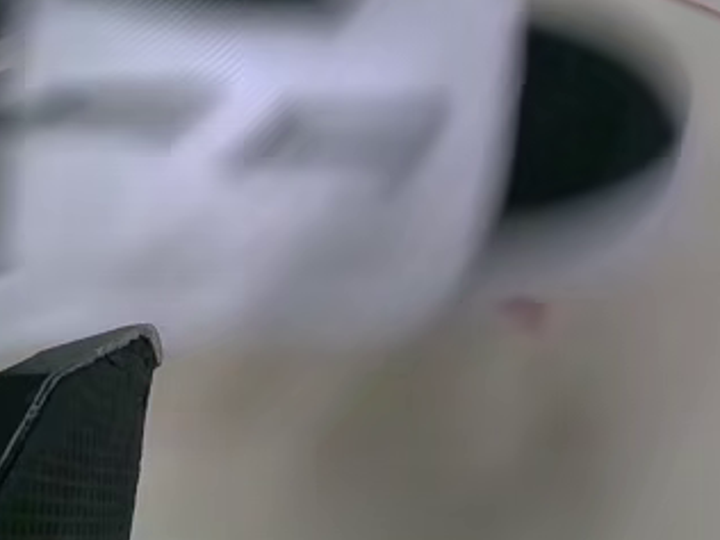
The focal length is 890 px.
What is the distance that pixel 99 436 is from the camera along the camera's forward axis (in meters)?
0.087

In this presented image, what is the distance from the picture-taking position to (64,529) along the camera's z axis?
0.252ft

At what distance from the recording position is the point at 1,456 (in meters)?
0.071

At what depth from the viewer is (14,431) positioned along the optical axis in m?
0.073

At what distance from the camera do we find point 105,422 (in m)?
0.089
